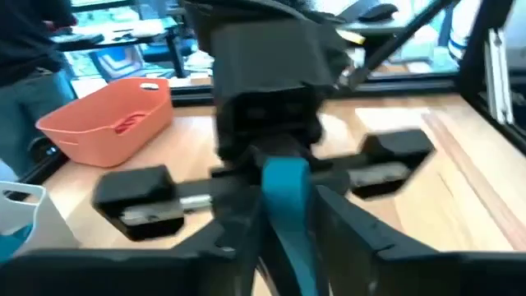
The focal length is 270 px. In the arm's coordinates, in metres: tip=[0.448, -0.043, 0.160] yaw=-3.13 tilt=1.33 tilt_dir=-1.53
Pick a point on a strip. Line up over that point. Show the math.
Strip: pixel (288, 205)
Going straight down, the gripper lands: below the picture
Error right in the picture ≈ -0.001 m
Error up in the picture ≈ -0.009 m (as if seen from straight overhead; perspective puts the point's pixel above the landing spot)
Picture right, in the arm's axes = (cos(yaw), sin(yaw)) = (cos(-3.13), sin(-3.13)) = (-1.000, -0.012)
Picture up, in the arm's axes = (-sin(yaw), cos(yaw)) = (0.012, -1.000)
Move = error right × picture right + error up × picture up = -0.001 × (-1.000, -0.012) + (-0.009) × (0.012, -1.000) = (0.001, 0.009) m
Goal = tip + move = (0.448, -0.043) + (0.001, 0.009) = (0.449, -0.034) m
Distance to move = √(0.001² + 0.009²) = 0.009 m
Lined up to begin with (within 0.02 m)? 0.009 < 0.02, so yes
